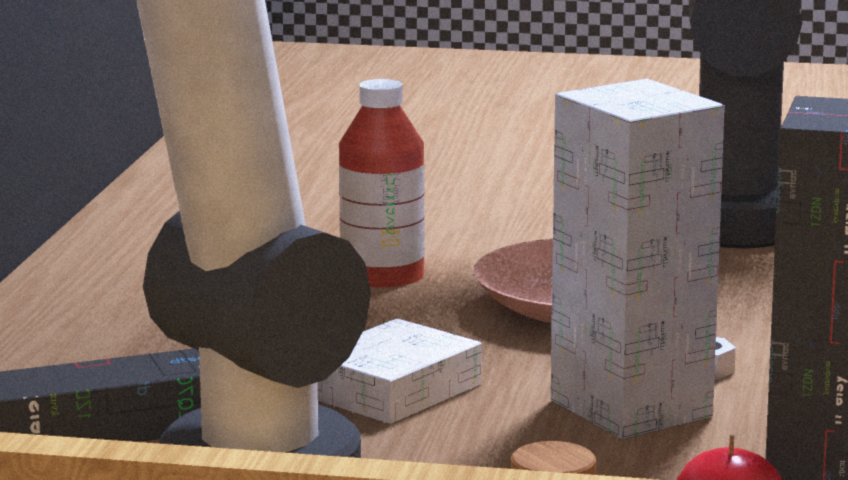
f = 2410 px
**Question:** Depth-wise, which is further back, the box at 635,255 or the bottle at 383,187?
a. the box b. the bottle
**Answer:** b.

**Question:** How far apart, point to point, are point 202,266 and point 719,1?
a. 0.58 m b. 0.27 m
**Answer:** a.

**Question:** Determine whether point 202,266 or point 680,24 is closer to the camera.
a. point 202,266 b. point 680,24
**Answer:** a.

